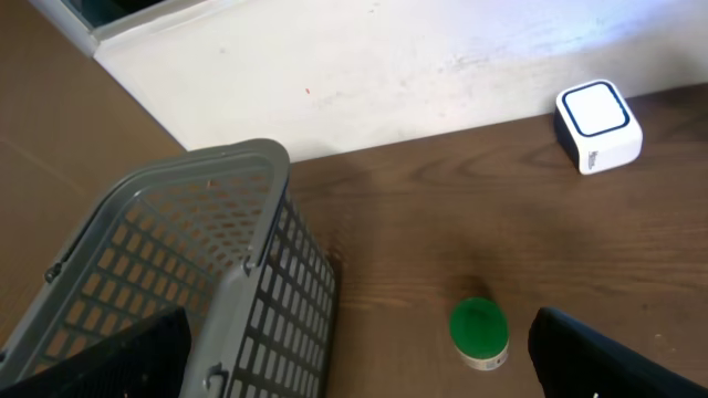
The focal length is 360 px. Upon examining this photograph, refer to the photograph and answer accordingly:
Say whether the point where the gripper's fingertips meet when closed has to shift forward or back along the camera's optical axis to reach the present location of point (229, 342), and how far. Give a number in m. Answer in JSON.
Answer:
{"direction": "forward", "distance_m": 0.193}

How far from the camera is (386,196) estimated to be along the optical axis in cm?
67.4

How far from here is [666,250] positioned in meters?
0.463

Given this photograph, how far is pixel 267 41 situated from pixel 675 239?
666 millimetres

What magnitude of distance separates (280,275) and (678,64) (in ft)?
2.241

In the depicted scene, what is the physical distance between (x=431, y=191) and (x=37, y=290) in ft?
2.046

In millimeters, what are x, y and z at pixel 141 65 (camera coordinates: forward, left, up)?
(662, 401, 249)

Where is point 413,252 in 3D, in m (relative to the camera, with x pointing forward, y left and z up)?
(0.587, -0.092, -0.087)

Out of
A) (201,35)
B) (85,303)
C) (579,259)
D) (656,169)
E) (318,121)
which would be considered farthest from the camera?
(318,121)

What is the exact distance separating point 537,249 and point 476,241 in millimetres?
86

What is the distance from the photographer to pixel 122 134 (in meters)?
0.678

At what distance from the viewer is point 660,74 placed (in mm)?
578

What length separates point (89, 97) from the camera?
63.0cm

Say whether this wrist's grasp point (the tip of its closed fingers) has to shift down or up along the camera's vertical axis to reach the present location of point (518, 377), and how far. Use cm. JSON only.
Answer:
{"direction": "down", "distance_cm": 18.5}

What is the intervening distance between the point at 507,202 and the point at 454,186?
9.5cm

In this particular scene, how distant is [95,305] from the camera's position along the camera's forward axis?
447 millimetres

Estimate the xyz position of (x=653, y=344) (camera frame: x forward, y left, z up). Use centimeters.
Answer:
(41.2, -34.4, -16.8)

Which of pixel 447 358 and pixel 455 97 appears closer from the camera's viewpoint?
pixel 447 358

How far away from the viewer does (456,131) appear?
71.0 centimetres

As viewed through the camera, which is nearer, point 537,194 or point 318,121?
point 537,194

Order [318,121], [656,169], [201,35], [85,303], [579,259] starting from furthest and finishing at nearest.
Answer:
[318,121]
[201,35]
[656,169]
[579,259]
[85,303]

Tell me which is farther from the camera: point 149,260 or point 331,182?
point 331,182

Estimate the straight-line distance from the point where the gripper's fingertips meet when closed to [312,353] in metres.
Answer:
0.400

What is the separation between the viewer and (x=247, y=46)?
613 mm

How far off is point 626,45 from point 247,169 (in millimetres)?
594

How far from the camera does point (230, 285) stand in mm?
643

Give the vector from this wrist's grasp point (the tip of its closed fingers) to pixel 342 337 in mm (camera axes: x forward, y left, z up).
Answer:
(447, 21, -175)
